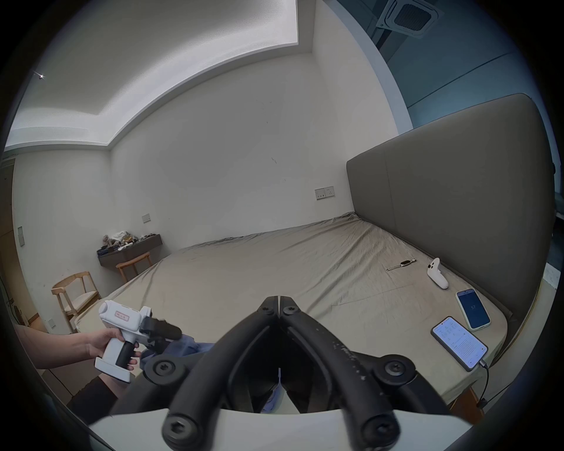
- So how far away from us is point x=258, y=275 in this picture? Give it in cm. A rough figure will do.
- It's 77 centimeters away.
- From the camera, how far is point x=328, y=133? Give it in cm. A rough figure will do.
- The depth is 136 centimeters.
- Less than 89 centimeters from the camera: is that where point x=239, y=309 is? Yes or no?
- yes
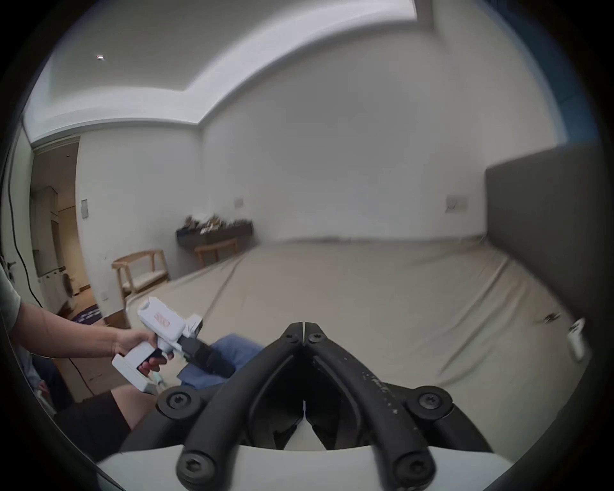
- So how far away from us is point x=463, y=227 in this picture? Give it in cm. A rough figure will do.
- It's 100 centimeters away.
- From the camera, how far is point x=209, y=241? Give it in cm. A rough figure will do.
- The depth is 160 centimeters.
- Less than 150 centimeters from the camera: is that where point x=184, y=202 is? Yes or no?
- no
